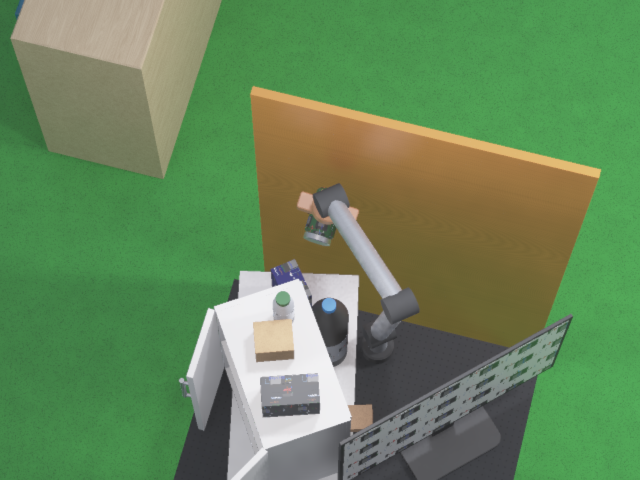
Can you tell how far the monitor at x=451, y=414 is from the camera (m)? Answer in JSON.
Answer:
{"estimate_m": 3.91}
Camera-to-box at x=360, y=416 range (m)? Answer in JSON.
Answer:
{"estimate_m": 4.05}
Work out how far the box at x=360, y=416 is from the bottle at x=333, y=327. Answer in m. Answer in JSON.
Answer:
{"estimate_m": 0.27}
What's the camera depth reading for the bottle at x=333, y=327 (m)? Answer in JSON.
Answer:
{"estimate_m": 3.89}
